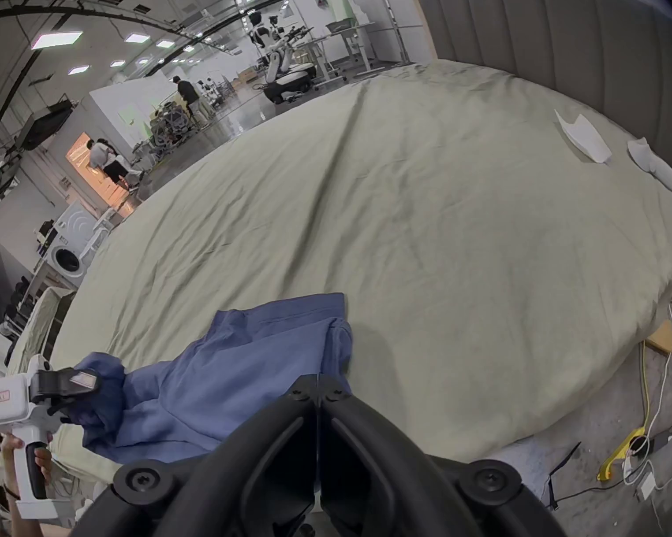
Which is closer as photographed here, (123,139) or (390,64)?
(390,64)

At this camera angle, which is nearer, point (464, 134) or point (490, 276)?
point (490, 276)

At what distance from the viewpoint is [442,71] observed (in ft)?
2.176

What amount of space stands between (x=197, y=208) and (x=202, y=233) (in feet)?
0.487

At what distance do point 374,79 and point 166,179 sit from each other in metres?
3.952

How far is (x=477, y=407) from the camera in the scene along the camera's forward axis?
15.5 cm

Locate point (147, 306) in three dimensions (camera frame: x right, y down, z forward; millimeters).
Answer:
(-354, 71, 379)

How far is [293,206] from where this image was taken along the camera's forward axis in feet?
1.295

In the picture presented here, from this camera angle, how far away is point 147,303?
0.386 meters

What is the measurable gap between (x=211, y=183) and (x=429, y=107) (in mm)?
610

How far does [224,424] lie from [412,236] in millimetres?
263

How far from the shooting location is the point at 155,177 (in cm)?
407.3

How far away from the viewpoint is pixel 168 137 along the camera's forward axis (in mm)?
4872

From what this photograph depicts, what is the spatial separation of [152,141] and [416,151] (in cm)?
697.8

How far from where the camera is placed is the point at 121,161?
13.281 ft

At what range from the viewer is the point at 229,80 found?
5.310 metres

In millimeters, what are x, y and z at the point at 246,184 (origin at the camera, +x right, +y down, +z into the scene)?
(-199, -191, 523)

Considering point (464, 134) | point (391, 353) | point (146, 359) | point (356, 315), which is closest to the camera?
point (391, 353)

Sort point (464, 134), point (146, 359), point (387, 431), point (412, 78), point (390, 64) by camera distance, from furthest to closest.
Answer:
point (390, 64) → point (412, 78) → point (464, 134) → point (146, 359) → point (387, 431)

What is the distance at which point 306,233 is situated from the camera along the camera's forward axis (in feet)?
1.113

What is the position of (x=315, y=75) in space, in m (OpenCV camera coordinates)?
(-0.283, -3.226, 3.372)

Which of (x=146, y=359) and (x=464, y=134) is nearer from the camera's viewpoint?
(x=146, y=359)

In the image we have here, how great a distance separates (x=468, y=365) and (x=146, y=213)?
1.095 meters
